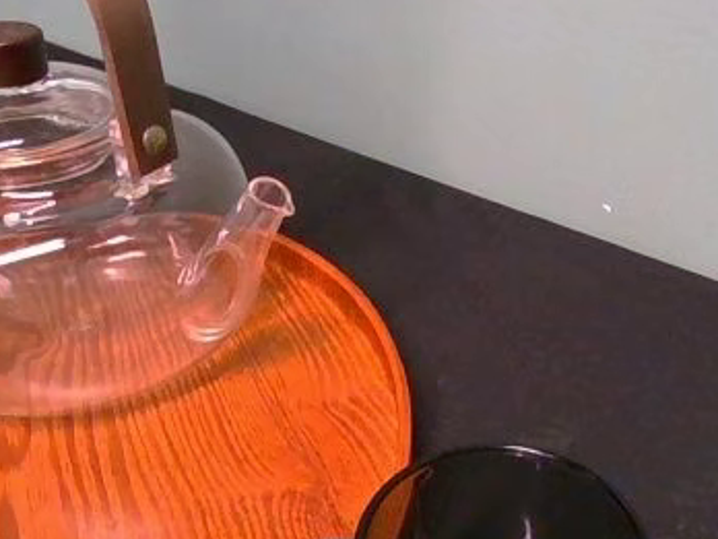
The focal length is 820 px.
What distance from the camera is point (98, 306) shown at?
0.923 feet

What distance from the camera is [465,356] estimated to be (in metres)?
0.325

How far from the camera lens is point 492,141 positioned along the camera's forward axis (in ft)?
1.436

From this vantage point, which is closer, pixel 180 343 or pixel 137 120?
pixel 137 120

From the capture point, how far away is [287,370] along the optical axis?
31.9 centimetres

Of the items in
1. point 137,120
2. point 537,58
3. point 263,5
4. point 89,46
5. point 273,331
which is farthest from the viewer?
point 89,46

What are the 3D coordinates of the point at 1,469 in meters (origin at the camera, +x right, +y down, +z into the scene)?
(-0.118, 0.067, 0.285)

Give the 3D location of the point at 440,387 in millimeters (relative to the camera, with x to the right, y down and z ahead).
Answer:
(32, 45, 309)

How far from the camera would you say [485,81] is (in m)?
0.424

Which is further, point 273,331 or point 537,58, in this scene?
point 537,58

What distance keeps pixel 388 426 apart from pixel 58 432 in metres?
0.116

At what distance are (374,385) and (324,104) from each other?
0.262 m

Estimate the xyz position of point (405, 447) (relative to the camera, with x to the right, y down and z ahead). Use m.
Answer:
(0.015, 0.058, 0.263)

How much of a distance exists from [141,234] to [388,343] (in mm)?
94

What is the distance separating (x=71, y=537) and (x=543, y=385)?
0.557 feet

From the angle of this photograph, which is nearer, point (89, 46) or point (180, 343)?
point (180, 343)

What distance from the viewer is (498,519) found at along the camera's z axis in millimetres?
198

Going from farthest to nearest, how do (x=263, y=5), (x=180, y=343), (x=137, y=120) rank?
(x=263, y=5)
(x=180, y=343)
(x=137, y=120)

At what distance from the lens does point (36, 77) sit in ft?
0.971

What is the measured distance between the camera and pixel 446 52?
0.435 meters

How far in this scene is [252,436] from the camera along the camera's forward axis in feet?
0.948

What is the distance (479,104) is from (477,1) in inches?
2.06

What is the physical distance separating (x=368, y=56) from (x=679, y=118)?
19.3 centimetres
